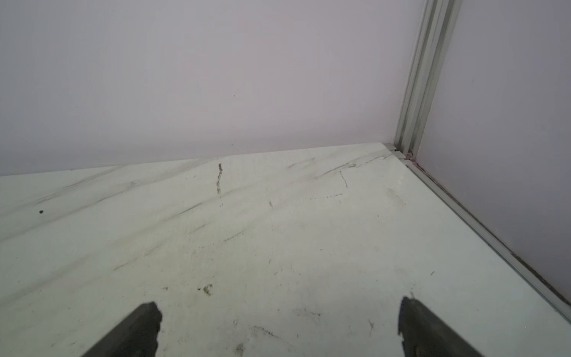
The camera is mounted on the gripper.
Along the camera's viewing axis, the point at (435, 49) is 15 in out.
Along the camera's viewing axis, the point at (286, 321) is 8 in out.
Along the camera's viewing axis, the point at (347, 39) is 15 in out.
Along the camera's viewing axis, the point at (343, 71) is 16 in out.
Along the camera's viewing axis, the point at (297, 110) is 16 in out.
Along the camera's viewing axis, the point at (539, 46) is 11 in out.
